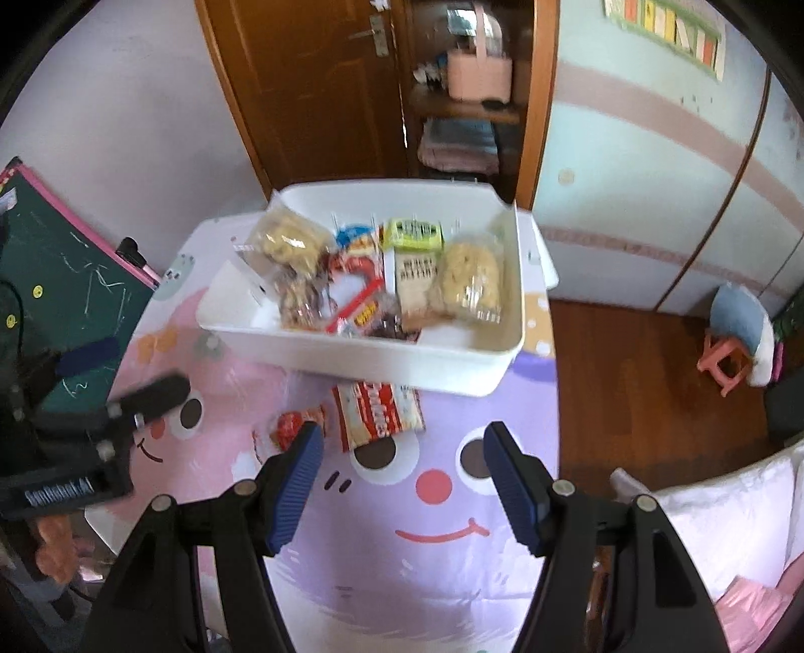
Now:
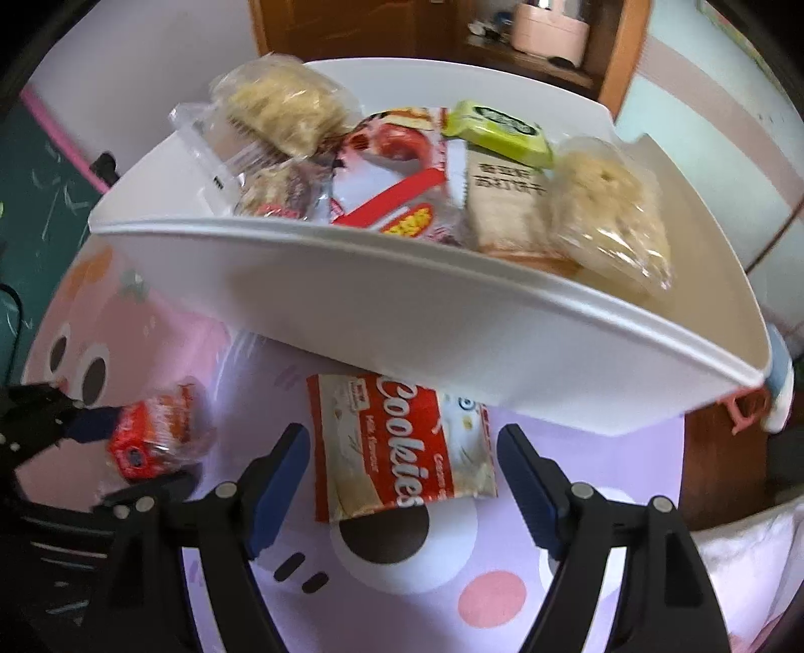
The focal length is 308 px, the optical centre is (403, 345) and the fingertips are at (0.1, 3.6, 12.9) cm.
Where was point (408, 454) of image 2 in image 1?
[379, 413]
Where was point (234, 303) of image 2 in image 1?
[294, 358]
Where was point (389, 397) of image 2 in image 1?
[369, 389]
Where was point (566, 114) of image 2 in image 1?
[460, 204]
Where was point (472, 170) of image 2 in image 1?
[399, 267]
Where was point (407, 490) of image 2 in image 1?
[381, 428]
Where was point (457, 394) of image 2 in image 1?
[398, 384]
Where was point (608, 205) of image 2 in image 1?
[461, 281]
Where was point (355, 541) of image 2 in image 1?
[362, 460]
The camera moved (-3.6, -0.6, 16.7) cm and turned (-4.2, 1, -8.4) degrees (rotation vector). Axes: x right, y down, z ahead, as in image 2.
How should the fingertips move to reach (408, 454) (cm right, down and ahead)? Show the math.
In image 1: (379, 413)
Lens distortion: small
With the camera's turn undone = (379, 413) rotated by (4.2, -1, 8.4) degrees = (366, 385)
Disparity in y = 385 - 454 = -69 px
Pixels from centre = 385 - 345 = 40 px
Depth = (focal length · move down - pixels from centre · move ahead) / disparity = (308 · (-0.6) - 40 · 16.7) / (-69) = (-184.8 - 668) / (-69) = -852.8 / (-69) = 12.4 cm
Right of the camera ≈ 0.2 cm
Down from the camera ≈ 4.6 cm
From the fingertips = (right, down, depth) - fingertips = (0.2, 4.6, 12.4) - (0.1, 3.6, 12.9) = (0.1, 1.0, -0.5) cm
Between the fingers? yes
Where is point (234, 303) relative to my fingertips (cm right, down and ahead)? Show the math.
In image 1: (294, 358)
Lens distortion: too large to triangulate
Estimated depth ≈ 11.4 cm
Right of the camera ≈ -7.0 cm
Down from the camera ≈ -1.7 cm
From the fingertips = (right, down, depth) - fingertips = (-7.0, -1.7, 11.4) - (0.1, 3.6, 12.9) = (-7.1, -5.3, -1.5) cm
Between the fingers? no
